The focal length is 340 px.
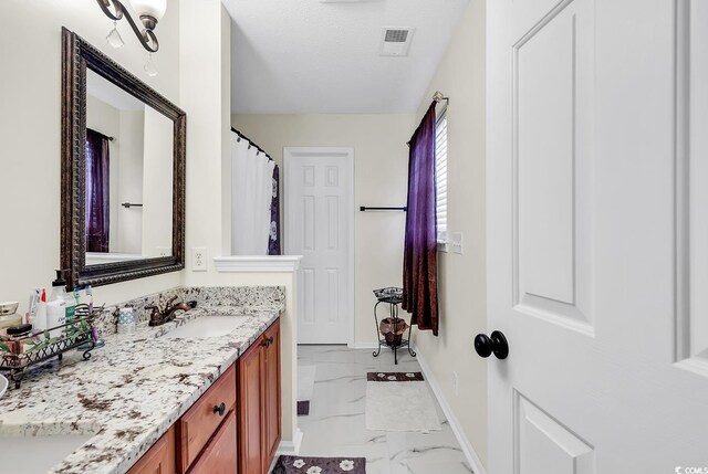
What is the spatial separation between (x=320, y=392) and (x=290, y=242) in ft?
5.39

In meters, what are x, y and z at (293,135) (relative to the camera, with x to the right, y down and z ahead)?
(-0.65, -1.10, 3.65)

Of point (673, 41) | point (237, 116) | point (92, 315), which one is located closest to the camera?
point (673, 41)

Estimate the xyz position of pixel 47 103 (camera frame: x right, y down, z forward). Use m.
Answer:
(-1.00, -0.43, 1.09)

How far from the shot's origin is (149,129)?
157 cm

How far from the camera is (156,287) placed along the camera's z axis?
1.65 metres

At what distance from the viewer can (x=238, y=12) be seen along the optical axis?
1.94m

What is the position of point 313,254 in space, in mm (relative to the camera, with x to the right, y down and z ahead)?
(-448, 196, 3732)

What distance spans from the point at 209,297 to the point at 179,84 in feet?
3.91

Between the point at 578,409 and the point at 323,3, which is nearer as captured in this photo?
the point at 578,409

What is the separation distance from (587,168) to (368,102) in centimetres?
297

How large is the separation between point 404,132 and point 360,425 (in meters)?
2.82

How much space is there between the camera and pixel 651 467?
1.43 feet

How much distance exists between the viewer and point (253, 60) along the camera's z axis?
246cm

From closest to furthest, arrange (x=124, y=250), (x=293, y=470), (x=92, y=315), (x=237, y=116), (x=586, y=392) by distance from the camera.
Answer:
(x=586, y=392)
(x=92, y=315)
(x=124, y=250)
(x=293, y=470)
(x=237, y=116)

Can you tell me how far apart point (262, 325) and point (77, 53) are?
1210mm

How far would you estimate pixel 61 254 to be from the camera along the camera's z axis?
114 centimetres

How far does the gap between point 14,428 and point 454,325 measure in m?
1.99

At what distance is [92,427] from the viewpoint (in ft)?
2.23

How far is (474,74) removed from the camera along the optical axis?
177 cm

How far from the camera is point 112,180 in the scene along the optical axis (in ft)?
4.51

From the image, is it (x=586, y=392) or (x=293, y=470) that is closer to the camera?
(x=586, y=392)

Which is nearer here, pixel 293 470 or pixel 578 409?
pixel 578 409
